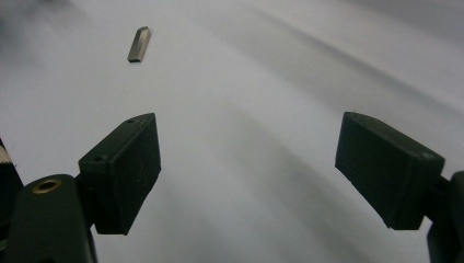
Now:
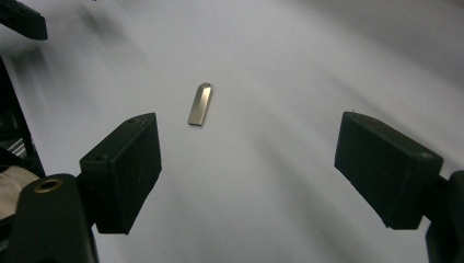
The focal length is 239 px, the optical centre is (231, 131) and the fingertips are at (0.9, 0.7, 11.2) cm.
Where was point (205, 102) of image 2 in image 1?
[143, 42]
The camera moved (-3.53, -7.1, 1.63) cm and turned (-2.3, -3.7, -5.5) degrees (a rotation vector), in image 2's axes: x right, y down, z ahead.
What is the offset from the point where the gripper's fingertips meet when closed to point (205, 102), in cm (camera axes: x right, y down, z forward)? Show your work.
Same point in image 1: (143, 42)
Lens distortion: small
Without the rotation = (143, 42) rotated by (2.3, 3.7, 5.5) degrees = (168, 26)
Parallax in y = 26 - 102 = -76 px
Pixels from centre = 26 - 131 = -105 px
Depth = (focal length * move down - pixels from centre * move ahead) / parallax = (239 * (-7.1) - (-105) * 1.63) / (-76) = (-1696.9 - (-171.15)) / (-76) = -1525.75 / (-76) = 20.1 cm
Right of the camera = (x - centre x) * depth / focal length = (205 - 231) * 20.1 / 239 = -2.2 cm
Down from the camera = (y - centre y) * depth / focal length = (102 - 131) * 20.1 / 239 = -2.4 cm
Offset = (right, down, depth) - fingertips = (-2.2, -2.4, 20.1) - (0.9, 0.7, 11.2) = (-3.1, -3.1, 8.9) cm
Is that point where the fingertips would close? no
